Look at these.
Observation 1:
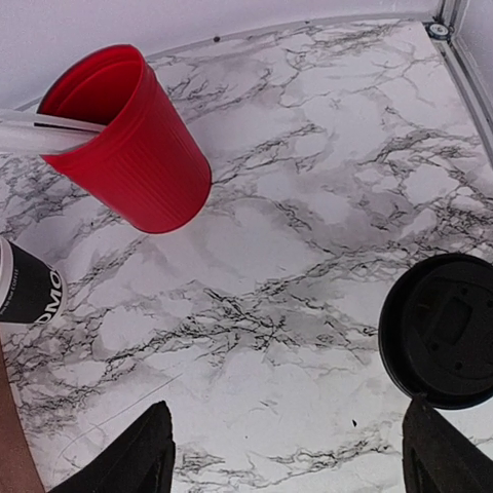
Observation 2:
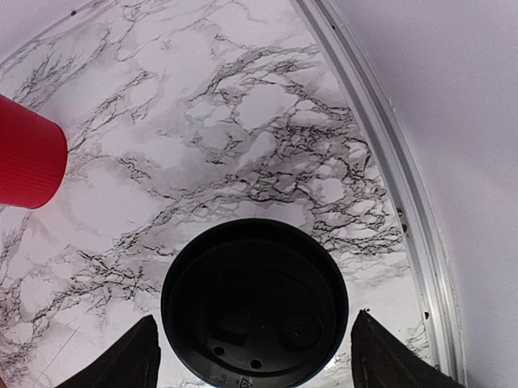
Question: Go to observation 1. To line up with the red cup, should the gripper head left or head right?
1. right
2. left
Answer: 2.

